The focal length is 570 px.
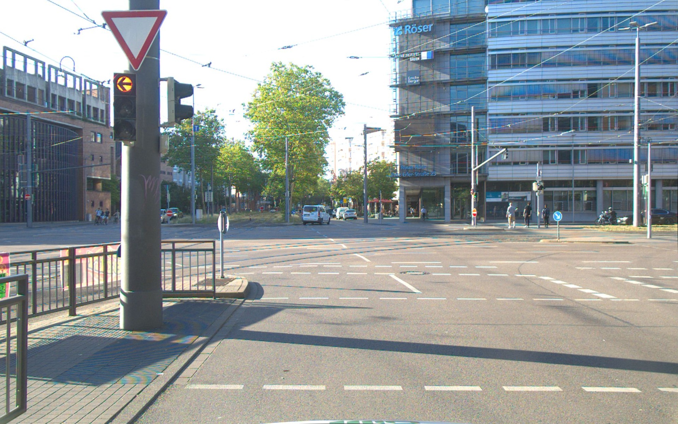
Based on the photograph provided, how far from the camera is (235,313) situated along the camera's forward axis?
8.66 m

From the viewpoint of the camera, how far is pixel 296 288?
11.5m

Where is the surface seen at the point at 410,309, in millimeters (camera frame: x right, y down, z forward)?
(1043, 1525, 9055)

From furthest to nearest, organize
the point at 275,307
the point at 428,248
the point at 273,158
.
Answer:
the point at 273,158, the point at 428,248, the point at 275,307

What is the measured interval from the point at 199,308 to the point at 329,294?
269cm

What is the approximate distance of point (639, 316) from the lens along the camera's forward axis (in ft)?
28.2

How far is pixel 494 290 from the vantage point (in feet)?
36.7

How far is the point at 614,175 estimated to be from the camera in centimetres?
5894

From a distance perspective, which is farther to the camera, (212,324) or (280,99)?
(280,99)

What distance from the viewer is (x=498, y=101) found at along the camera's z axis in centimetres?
6059

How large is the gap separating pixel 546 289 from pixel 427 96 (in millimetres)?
54335

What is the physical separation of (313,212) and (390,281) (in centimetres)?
4234

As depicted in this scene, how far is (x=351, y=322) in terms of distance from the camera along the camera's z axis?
796 centimetres

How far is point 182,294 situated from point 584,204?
62739 mm

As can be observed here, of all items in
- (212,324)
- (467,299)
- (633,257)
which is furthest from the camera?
(633,257)

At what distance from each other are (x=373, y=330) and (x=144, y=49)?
14.8 feet

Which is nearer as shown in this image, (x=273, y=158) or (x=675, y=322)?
(x=675, y=322)

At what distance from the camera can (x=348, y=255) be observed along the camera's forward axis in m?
19.5

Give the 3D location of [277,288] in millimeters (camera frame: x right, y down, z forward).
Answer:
(-1336, 1511, 11374)

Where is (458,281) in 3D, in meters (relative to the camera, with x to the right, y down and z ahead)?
(2.51, 1.53, 12.57)

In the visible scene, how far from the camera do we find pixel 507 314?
8.53 metres

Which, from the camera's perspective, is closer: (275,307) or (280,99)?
(275,307)

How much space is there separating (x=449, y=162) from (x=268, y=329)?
2250 inches
